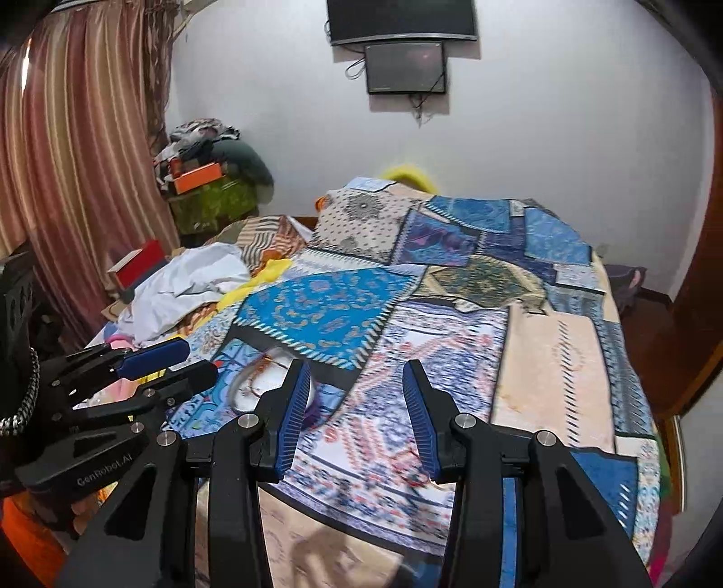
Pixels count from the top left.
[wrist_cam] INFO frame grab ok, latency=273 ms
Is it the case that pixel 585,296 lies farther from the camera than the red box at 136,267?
no
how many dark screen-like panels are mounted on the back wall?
There are two dark panels on the back wall.
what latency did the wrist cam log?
273 ms
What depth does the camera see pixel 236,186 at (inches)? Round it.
Around 60 in.
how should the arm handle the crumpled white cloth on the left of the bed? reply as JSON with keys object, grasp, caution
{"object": "crumpled white cloth", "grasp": "pinch a raised fold from above and lift slowly", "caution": "it is soft and lies among other items, so avoid dragging them along"}
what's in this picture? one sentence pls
A black gripper with blue pads is held over a bed with a patchwork-patterned cover, with piles of cloth and a striped curtain on the left and dark screens on the wall behind.
